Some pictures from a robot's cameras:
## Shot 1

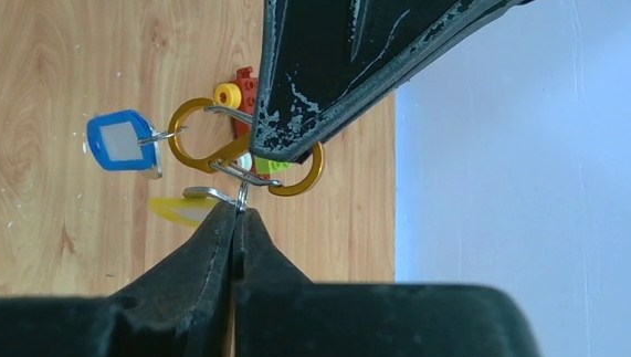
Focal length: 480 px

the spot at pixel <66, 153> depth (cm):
34.4
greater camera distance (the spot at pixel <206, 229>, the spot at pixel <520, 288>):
spot at pixel <520, 288>
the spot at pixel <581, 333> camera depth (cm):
61.2
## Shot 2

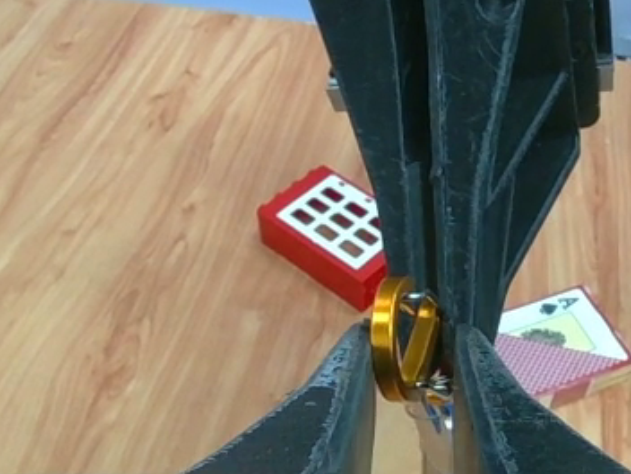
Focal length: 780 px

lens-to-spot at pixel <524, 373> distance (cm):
44.3
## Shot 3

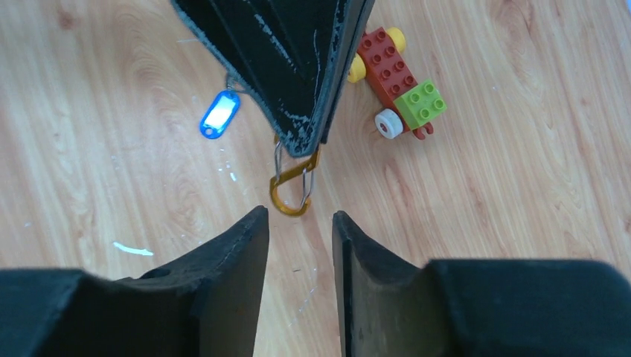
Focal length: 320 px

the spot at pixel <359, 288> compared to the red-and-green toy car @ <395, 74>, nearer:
spot at pixel <359, 288>
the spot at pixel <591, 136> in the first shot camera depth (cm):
61.6
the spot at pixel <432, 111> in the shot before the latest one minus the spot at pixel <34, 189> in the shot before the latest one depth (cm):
-45.0
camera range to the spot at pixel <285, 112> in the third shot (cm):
12.6
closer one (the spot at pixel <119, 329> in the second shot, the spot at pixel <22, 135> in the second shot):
spot at pixel <119, 329> in the second shot
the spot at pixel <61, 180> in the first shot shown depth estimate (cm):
34.0
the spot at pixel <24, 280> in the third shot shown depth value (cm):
3.4
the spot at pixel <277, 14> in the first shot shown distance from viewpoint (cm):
12.3
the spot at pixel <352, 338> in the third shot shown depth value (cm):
8.3
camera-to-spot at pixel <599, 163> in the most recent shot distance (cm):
36.0
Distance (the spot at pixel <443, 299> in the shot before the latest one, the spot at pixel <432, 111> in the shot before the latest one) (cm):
3.8
